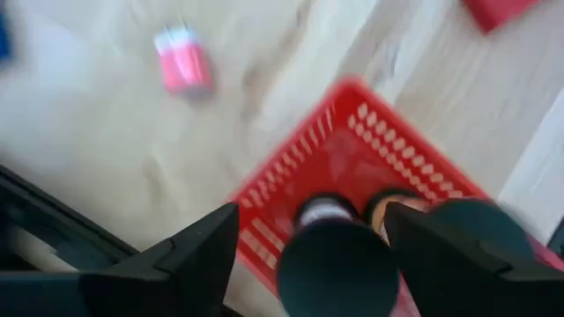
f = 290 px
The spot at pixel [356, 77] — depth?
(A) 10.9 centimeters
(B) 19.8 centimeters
B
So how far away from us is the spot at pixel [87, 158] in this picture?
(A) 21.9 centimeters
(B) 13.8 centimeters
A
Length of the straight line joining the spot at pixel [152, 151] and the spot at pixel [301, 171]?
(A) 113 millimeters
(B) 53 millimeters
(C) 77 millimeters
A
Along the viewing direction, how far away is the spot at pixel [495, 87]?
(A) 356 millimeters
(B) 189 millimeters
B
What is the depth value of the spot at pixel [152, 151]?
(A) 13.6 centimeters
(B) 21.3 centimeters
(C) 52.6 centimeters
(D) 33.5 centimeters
B
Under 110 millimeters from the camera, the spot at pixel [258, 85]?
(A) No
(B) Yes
A
